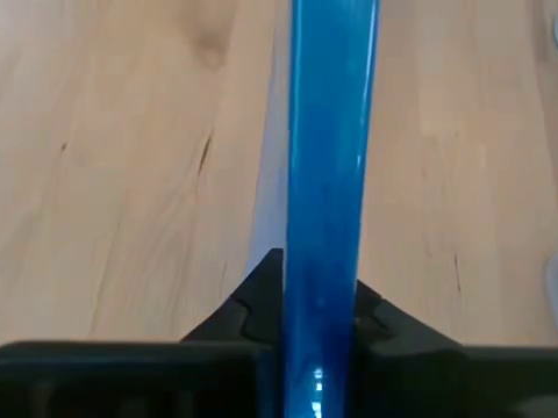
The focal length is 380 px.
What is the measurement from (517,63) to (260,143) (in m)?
0.195

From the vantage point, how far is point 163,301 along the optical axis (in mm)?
189

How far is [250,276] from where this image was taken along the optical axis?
82mm

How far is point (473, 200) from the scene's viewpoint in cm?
23.4

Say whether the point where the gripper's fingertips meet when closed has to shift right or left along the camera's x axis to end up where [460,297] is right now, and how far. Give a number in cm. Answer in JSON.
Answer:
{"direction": "right", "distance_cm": 9.8}

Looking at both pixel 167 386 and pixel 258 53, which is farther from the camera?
pixel 258 53

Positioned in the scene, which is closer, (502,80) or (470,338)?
(470,338)

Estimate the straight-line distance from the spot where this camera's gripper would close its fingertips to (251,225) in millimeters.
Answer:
100

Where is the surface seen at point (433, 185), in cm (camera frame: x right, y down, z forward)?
(9.3, -1.5, 23.3)

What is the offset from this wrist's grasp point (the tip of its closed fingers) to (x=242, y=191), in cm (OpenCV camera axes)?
(-2.5, -2.9, 10.3)

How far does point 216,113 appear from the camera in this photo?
0.224 m

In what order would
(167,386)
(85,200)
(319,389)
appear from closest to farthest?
(167,386) < (319,389) < (85,200)

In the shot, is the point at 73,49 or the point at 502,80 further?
the point at 502,80

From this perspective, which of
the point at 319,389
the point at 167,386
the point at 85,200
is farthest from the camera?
the point at 85,200

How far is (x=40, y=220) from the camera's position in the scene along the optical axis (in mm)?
190

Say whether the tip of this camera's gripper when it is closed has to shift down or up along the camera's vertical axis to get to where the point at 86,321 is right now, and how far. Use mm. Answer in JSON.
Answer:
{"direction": "down", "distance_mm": 37}

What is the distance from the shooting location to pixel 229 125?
0.731 feet

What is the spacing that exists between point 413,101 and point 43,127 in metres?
0.227

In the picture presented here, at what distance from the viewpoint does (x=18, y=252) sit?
7.22 inches

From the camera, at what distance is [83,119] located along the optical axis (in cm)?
21.0

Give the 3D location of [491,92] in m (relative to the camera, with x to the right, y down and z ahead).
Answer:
(0.142, -0.079, 0.260)

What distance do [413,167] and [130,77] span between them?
0.594 feet

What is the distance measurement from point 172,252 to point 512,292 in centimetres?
19.2

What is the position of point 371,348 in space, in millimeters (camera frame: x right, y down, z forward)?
(13, 20, 55)

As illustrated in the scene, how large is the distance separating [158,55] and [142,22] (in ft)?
0.089

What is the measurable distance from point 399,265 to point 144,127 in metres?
0.166

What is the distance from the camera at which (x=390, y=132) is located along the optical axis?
239mm
